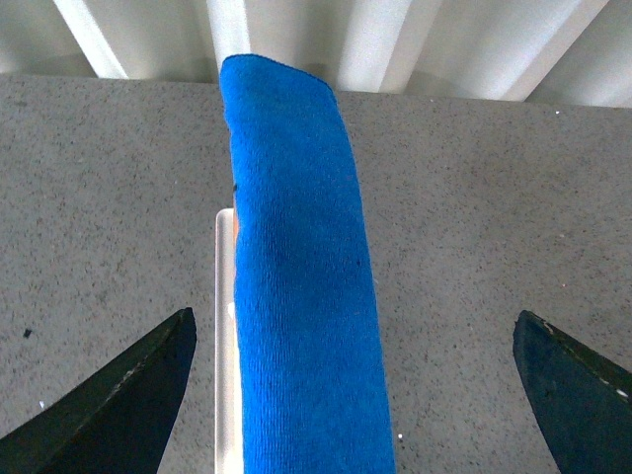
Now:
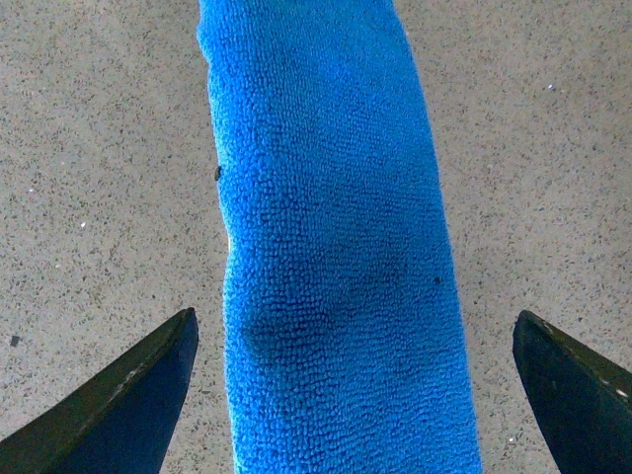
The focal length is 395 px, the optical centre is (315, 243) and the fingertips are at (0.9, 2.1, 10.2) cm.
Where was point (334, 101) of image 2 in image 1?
[300, 156]
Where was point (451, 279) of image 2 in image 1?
[368, 267]
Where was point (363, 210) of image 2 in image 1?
[315, 216]
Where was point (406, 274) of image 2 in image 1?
[341, 251]
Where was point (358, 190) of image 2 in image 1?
[313, 204]
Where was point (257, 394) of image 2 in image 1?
[254, 300]
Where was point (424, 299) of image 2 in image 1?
[350, 272]
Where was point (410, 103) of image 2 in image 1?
[345, 163]
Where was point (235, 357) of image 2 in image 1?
[242, 281]
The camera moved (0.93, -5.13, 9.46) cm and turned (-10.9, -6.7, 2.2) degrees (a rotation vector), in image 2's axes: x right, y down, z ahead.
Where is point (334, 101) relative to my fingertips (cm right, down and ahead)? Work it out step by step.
Same point in image 1: (300, 156)
Lens distortion: small
Corrected for the turn = (300, 156) rotated by (10.9, 6.7, -2.2) degrees = (342, 72)
Parallax in y = 72 - 101 = -29 px
Pixels from centre = 72 - 243 = -171 px
Depth = (focal length * move down - pixels from centre * move ahead) / parallax = (395 * (-5.13) - (-171) * 9.46) / (-29) = (-2026.35 - (-1617.66)) / (-29) = -408.69 / (-29) = 14.1 cm
Right of the camera = (x - centre x) * depth / focal length = (334 - 315) * 14.1 / 395 = 0.7 cm
Down from the camera = (y - centre y) * depth / focal length = (101 - 243) * 14.1 / 395 = -5.1 cm
From the fingertips = (right, down, depth) - fingertips = (0.7, -5.1, 14.1) - (0.9, 2.1, 10.2) = (-0.2, -7.2, 3.9) cm
Would closing now pinch that exact spot? no
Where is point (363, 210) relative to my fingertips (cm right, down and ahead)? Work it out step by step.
Same point in image 1: (315, 216)
Lens distortion: small
Corrected for the turn = (315, 216) rotated by (10.9, 6.7, -2.2) degrees = (360, 137)
Parallax in y = 137 - 210 = -73 px
Pixels from centre = 137 - 243 = -106 px
Depth = (focal length * move down - pixels from centre * move ahead) / parallax = (395 * (-5.13) - (-106) * 9.46) / (-73) = (-2026.35 - (-1002.76)) / (-73) = -1023.59 / (-73) = 14.0 cm
Right of the camera = (x - centre x) * depth / focal length = (363 - 315) * 14.0 / 395 = 1.7 cm
Down from the camera = (y - centre y) * depth / focal length = (210 - 243) * 14.0 / 395 = -1.2 cm
From the fingertips = (right, down, depth) - fingertips = (1.7, -1.2, 14.0) - (0.9, 2.1, 10.2) = (0.8, -3.3, 3.8) cm
Would closing now pinch that exact spot? no
